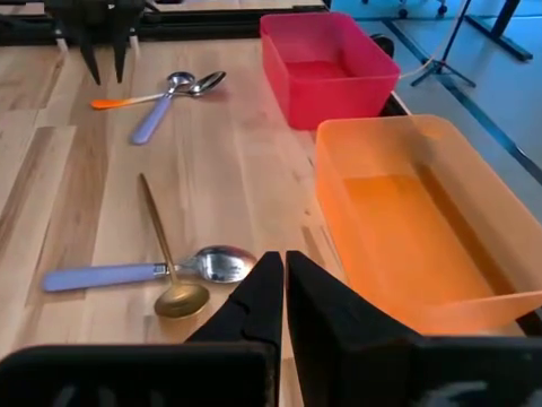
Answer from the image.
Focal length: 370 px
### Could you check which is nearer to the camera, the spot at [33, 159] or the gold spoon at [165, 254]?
gold spoon at [165, 254]

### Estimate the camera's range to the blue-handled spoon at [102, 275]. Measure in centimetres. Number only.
27.7

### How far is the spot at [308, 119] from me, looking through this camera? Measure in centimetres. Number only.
42.0

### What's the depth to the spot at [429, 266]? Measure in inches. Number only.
12.4

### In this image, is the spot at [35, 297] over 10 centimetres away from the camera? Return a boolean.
true

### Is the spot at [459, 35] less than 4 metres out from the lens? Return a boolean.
true

